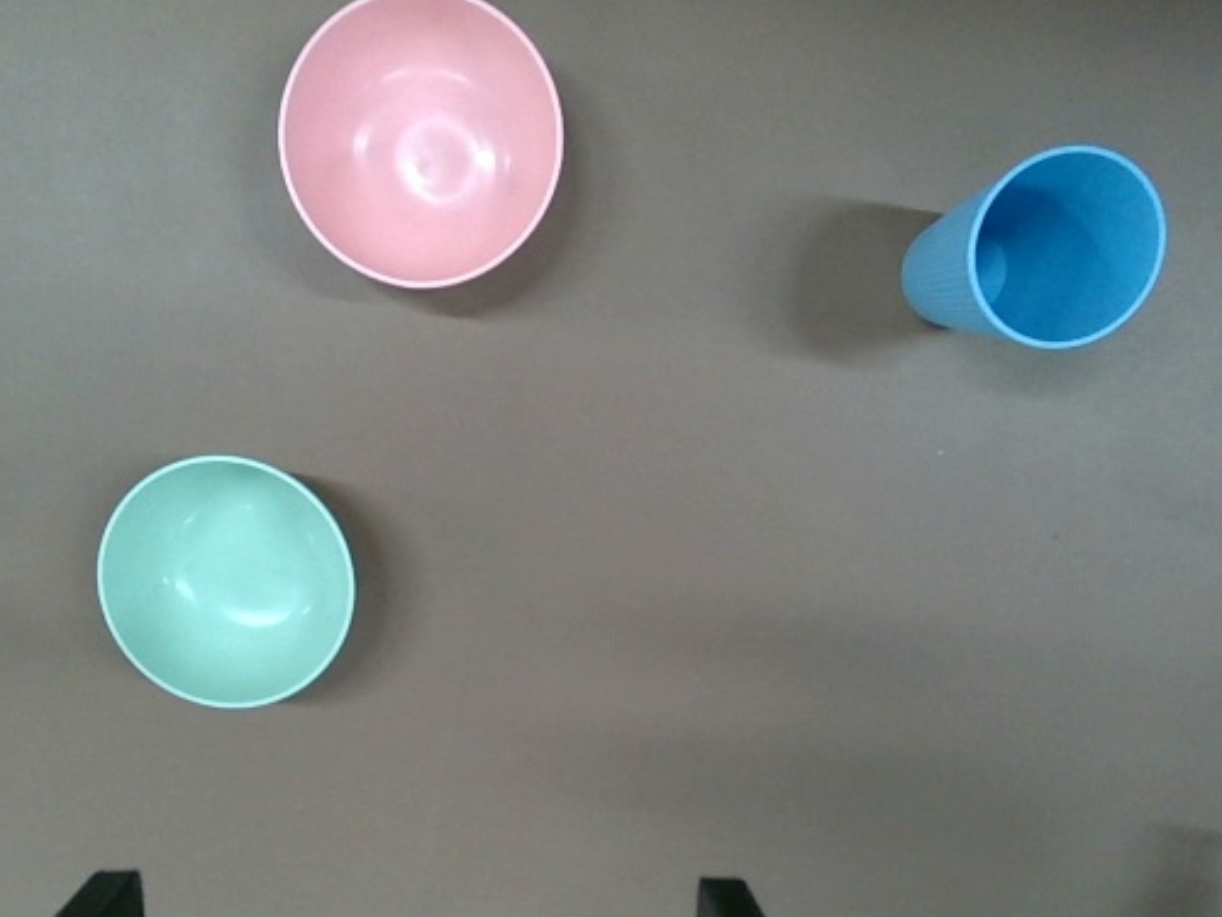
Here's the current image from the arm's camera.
Width-wise, the green bowl at (x=223, y=569) comes in at 13.4cm.
The distance of the green bowl at (x=223, y=569) from the blue cup at (x=1047, y=259) is about 46.0cm.
